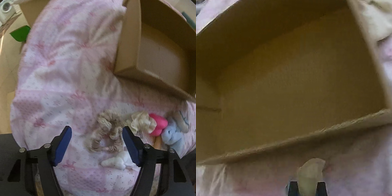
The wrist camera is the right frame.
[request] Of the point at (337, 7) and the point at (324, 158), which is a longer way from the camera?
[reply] The point at (337, 7) is the farther one.
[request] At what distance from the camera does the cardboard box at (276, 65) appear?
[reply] The depth is 31.1 centimeters.
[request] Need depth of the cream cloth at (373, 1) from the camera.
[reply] It's roughly 28.5 centimeters from the lens.
